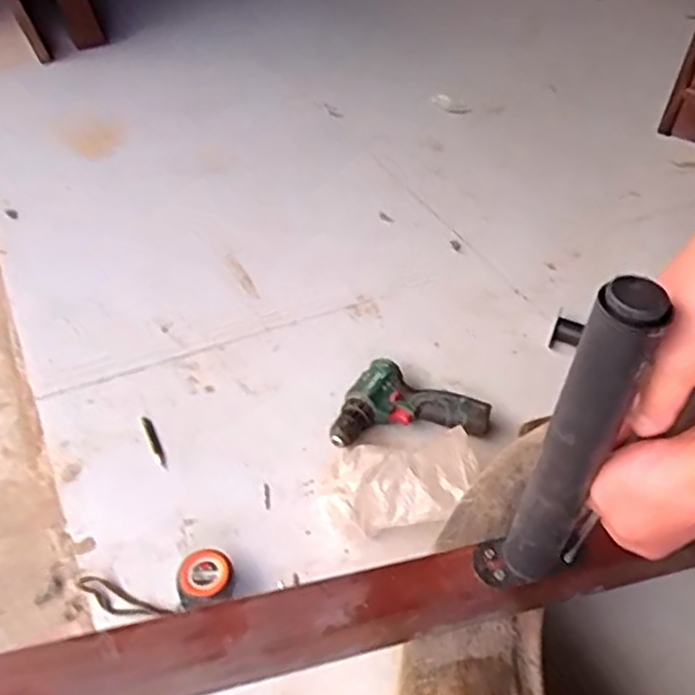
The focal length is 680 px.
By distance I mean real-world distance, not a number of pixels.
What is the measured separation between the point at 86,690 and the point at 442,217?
1.08 meters

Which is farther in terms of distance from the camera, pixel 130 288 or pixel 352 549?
pixel 130 288

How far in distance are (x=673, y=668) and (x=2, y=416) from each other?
985 millimetres

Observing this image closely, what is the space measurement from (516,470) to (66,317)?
0.82m

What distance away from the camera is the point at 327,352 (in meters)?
1.04

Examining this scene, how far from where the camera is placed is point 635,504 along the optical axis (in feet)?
1.25

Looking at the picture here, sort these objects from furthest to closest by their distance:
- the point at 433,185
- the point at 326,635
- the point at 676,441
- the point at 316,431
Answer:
the point at 433,185, the point at 316,431, the point at 326,635, the point at 676,441

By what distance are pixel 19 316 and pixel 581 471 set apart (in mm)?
976

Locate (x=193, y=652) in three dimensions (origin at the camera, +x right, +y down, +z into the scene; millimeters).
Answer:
(-100, 198, 448)

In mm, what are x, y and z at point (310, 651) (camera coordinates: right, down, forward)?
(-25, 210, 473)

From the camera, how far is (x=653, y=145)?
166.2 centimetres

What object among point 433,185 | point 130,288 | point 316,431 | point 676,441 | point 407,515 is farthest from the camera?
point 433,185

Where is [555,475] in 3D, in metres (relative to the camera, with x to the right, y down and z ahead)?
(0.128, 0.079, 0.411)

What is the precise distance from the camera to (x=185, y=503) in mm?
846

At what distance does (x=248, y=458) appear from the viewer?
2.960ft

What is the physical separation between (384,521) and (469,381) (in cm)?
30.4

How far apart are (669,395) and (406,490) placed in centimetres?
47.5

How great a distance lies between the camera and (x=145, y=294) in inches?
47.53

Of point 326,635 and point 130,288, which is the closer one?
point 326,635

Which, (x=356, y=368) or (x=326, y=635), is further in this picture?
(x=356, y=368)

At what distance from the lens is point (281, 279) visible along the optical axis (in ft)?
3.93

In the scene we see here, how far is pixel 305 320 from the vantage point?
3.608ft

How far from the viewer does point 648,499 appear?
37.1 cm
